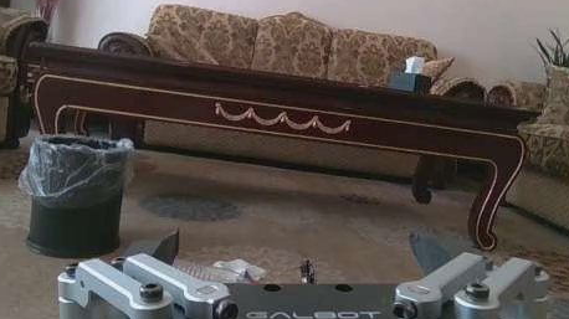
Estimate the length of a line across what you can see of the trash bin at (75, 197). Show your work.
True span ≈ 20.9 cm
Opposite edges: (28, 194), (121, 200)
Span in the image = √((121 − 28)² + (200 − 194)²) = 93 px
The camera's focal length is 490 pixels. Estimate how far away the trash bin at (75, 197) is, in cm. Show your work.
Distance from the camera = focal length × true span ÷ span in the image = 490 × 20.9 ÷ 93 = 110.1 cm
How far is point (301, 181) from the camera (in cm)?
244.2
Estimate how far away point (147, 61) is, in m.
1.50
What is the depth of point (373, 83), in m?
3.18
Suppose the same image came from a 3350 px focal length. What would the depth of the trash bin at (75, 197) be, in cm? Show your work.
Distance from the camera = focal length × true span ÷ span in the image = 3350 × 20.9 ÷ 93 = 752.8 cm
